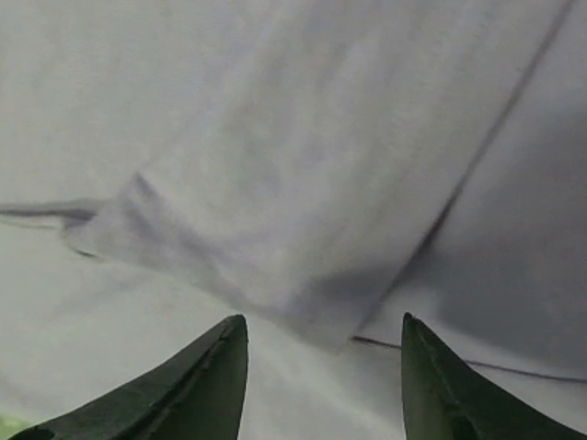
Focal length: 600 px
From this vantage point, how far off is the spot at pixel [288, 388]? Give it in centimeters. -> Roughly 19.9cm from the viewpoint.
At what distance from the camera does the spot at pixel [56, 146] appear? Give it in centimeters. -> 21.2cm or so.
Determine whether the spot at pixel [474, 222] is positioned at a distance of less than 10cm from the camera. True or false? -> false
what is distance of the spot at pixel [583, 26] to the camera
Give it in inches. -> It's about 4.8in away.
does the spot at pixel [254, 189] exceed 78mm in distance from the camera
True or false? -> true
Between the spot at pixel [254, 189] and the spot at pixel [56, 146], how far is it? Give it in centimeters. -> Close to 7.9cm.
